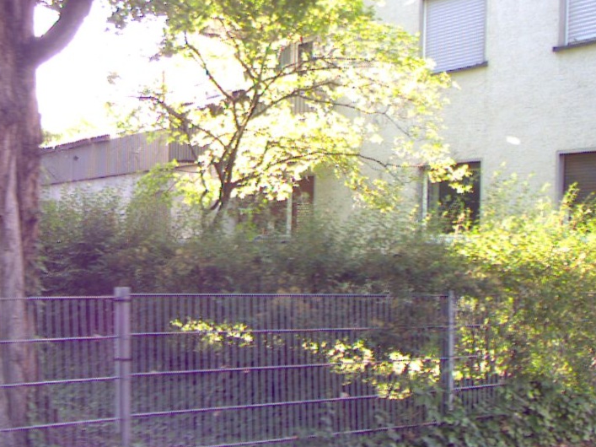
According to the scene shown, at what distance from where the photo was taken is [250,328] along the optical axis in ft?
18.0

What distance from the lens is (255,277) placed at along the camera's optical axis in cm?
585

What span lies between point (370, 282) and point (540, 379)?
162 centimetres

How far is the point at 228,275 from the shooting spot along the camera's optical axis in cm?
609

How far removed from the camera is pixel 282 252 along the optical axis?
599 centimetres

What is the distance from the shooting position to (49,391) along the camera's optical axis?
22.1 ft

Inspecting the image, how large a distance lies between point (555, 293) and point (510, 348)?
2.05 ft

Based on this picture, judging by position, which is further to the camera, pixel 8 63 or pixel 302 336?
pixel 302 336

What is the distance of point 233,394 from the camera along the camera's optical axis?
20.6ft

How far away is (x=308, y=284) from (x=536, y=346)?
1.71m

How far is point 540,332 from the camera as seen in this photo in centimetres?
659

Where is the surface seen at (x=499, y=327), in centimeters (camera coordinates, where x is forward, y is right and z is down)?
(624, 135, 70)

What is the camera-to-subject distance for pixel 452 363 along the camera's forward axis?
6103 millimetres

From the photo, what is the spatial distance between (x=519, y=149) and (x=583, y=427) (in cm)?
738

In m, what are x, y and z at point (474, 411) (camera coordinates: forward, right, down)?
(6.15, 1.18, 1.25)

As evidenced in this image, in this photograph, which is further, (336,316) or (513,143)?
(513,143)

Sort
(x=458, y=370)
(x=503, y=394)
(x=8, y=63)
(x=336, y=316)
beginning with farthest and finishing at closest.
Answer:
(x=458, y=370) → (x=503, y=394) → (x=336, y=316) → (x=8, y=63)

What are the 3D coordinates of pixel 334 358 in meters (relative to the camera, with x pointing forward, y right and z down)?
(5.79, 0.22, 0.88)

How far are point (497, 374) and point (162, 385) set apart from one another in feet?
8.38

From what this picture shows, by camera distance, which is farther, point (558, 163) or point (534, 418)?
point (558, 163)

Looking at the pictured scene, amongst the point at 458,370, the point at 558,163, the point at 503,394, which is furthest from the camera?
the point at 558,163

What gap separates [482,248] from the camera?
6.51m

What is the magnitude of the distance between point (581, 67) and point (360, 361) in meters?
8.40
